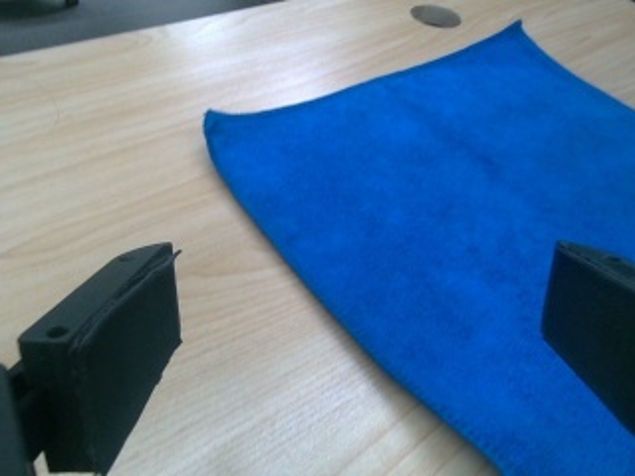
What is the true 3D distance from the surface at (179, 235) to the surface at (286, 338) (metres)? Straight line: 0.076 m.
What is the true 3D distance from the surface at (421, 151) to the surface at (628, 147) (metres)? Straight line: 0.148 m.
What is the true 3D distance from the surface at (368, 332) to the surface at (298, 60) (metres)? Straight line: 0.231 m.
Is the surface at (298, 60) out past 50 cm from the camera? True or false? False.
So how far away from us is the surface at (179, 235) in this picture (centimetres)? I'd estimate 21.1 cm.
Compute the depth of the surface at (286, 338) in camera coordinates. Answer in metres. About 0.182 m.
